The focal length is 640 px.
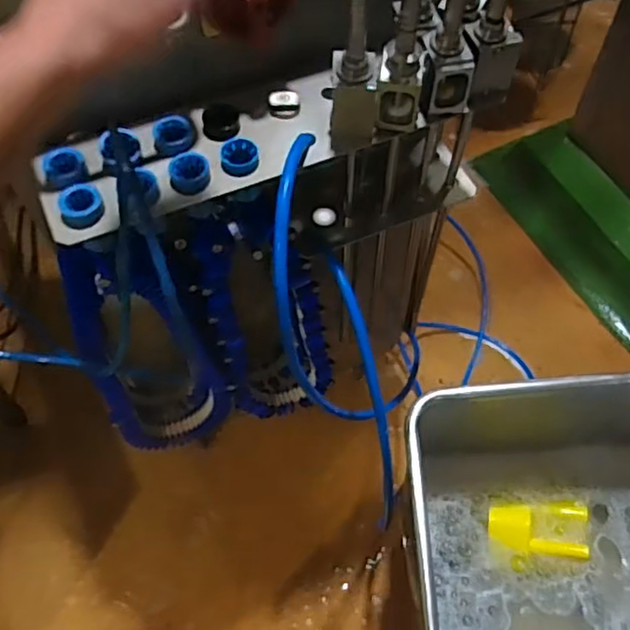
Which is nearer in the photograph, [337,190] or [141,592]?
[337,190]

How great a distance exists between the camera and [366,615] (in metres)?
1.36

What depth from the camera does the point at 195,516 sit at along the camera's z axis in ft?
4.83

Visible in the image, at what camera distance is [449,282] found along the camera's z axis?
6.015ft

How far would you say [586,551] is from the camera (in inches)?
41.11

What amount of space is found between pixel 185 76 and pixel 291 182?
0.492 feet

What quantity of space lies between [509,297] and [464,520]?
0.95 metres

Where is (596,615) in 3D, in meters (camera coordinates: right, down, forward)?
(0.458, 0.490, 0.993)

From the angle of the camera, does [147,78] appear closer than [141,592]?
Yes

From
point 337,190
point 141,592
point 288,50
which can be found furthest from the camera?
point 141,592

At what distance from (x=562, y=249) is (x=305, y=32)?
145.6cm

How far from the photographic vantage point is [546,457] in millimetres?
1198

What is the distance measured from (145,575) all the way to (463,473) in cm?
73.6

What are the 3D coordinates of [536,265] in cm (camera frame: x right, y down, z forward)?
(65.8, -14.6, 184.7)

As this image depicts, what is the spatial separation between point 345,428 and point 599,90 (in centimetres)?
124.4

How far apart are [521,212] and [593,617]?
130.6 centimetres

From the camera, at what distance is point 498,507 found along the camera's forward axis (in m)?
1.10

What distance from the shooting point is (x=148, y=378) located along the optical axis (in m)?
1.08

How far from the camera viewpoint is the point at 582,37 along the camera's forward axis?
8.192ft

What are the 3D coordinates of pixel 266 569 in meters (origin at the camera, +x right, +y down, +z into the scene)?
(-0.105, 0.565, 1.413)

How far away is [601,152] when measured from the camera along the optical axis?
6.222 ft

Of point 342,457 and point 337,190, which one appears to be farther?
point 342,457

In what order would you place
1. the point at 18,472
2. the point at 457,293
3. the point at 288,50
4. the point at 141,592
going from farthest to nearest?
the point at 457,293 → the point at 18,472 → the point at 141,592 → the point at 288,50
